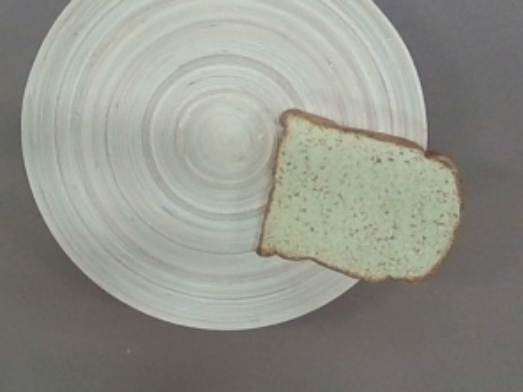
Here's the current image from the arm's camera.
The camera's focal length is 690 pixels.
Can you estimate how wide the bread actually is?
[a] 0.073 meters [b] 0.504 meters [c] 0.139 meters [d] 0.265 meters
[c]

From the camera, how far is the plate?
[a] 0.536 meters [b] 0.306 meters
[a]

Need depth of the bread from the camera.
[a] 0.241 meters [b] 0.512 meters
[b]

